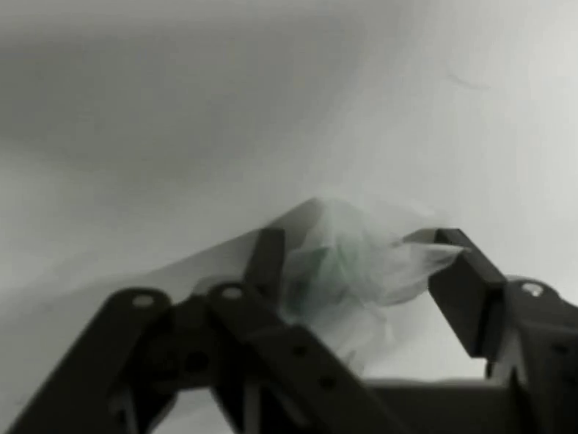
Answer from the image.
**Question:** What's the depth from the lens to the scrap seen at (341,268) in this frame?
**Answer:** Roughly 16.2 centimeters from the viewpoint.

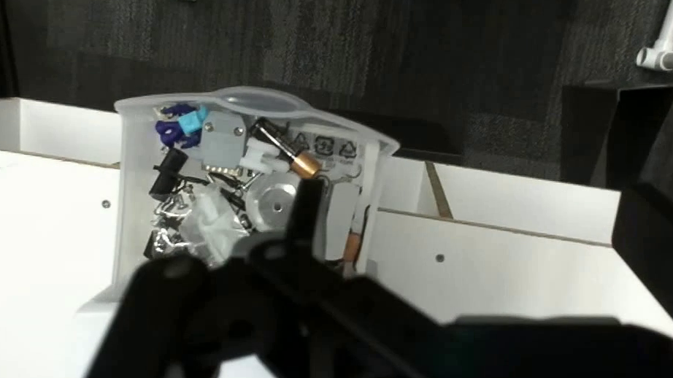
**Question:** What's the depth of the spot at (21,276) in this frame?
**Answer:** Roughly 51.3 centimeters from the viewpoint.

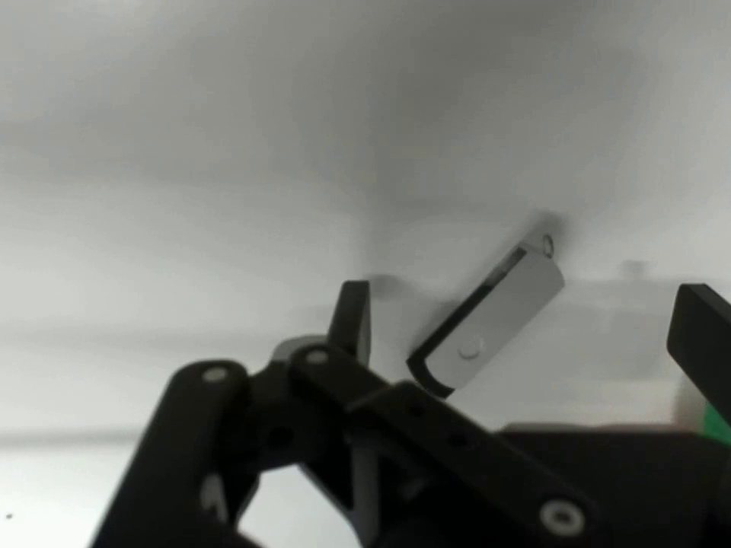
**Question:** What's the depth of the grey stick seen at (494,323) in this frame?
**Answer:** Roughly 16.9 centimeters from the viewpoint.

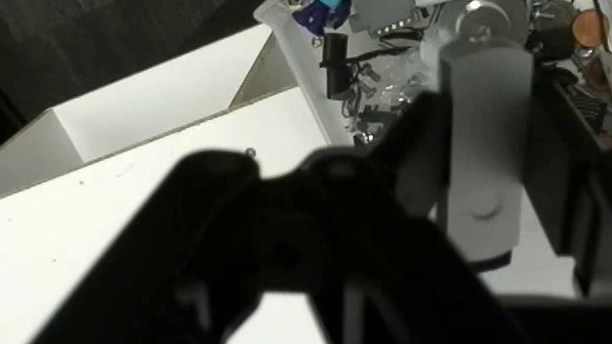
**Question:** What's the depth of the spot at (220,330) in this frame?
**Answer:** Roughly 9.6 centimeters from the viewpoint.

